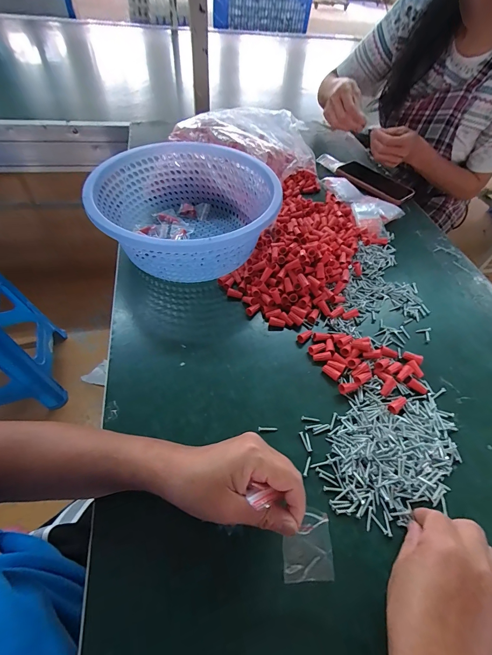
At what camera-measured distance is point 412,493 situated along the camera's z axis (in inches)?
11.63

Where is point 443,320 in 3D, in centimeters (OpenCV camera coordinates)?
(28.7, -1.1, 44.1)

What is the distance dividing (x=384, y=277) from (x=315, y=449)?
310 millimetres

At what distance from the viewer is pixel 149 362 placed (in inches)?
15.03

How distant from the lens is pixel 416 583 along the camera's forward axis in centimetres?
20.7

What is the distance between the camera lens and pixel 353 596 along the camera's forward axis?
252 mm

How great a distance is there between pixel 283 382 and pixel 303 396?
1.15 inches

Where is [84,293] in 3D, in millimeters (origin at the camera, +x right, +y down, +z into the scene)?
(-828, -172, 1556)

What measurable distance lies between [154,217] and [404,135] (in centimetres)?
53.2

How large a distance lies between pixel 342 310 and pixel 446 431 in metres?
0.189

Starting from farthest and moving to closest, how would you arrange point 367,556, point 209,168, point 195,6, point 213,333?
point 195,6, point 209,168, point 213,333, point 367,556

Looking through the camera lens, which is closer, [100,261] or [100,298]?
[100,298]

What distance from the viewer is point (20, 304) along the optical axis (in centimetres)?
116.9

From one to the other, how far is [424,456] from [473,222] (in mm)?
2302

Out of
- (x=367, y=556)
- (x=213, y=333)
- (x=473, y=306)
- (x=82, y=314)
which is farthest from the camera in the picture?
(x=82, y=314)

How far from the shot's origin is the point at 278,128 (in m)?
0.663

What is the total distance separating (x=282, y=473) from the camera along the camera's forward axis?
22.4cm

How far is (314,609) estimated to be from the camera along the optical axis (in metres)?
0.249

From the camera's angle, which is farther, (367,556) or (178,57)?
(178,57)

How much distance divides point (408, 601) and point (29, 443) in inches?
12.48

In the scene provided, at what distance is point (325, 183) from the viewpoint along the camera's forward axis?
651 millimetres

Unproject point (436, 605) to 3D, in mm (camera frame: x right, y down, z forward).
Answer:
(122, 178, 194)

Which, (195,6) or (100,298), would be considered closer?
(195,6)
